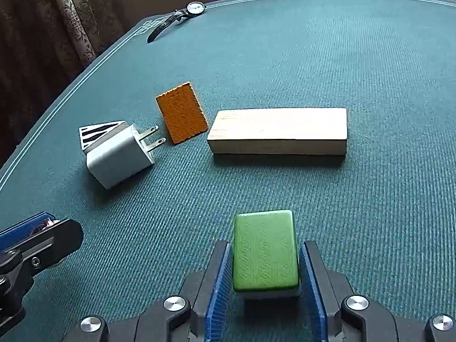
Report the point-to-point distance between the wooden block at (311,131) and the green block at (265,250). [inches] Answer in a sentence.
Taking depth into account, the wooden block at (311,131) and the green block at (265,250) are 3.4 in apart.
